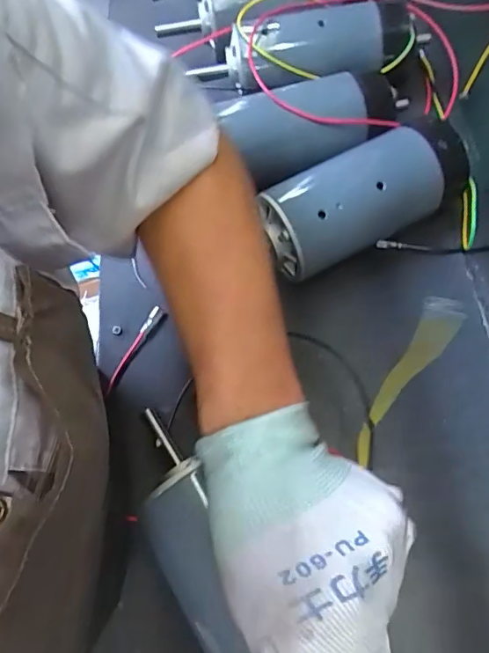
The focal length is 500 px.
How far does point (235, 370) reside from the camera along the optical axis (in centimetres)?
25.3

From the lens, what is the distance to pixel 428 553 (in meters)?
0.31

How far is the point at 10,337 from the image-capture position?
182 millimetres

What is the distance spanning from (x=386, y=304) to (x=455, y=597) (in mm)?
201

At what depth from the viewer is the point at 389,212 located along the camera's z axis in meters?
0.38

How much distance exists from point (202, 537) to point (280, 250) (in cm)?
20.4

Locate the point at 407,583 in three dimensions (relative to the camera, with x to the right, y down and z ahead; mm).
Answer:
(101, 159, 309)

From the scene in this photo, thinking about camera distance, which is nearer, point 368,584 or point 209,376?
point 368,584

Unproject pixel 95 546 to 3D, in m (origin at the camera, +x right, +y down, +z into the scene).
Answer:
(-0.069, 0.102, 0.232)

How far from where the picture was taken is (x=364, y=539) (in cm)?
20.4

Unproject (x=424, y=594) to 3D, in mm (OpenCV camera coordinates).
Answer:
(110, 164, 306)

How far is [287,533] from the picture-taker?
0.683 feet

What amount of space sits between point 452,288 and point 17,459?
1.104 ft

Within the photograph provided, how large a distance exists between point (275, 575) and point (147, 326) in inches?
9.54

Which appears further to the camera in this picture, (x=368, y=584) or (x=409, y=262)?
(x=409, y=262)

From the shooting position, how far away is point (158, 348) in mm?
397

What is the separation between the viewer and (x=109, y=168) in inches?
9.26

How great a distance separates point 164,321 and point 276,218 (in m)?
0.12

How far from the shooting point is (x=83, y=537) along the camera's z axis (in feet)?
0.71

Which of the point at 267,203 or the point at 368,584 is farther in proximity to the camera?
the point at 267,203

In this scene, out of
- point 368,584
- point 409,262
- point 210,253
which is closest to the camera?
point 368,584

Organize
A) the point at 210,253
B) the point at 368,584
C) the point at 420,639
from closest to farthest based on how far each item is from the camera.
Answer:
the point at 368,584 < the point at 210,253 < the point at 420,639

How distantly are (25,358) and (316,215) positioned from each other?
0.24 m
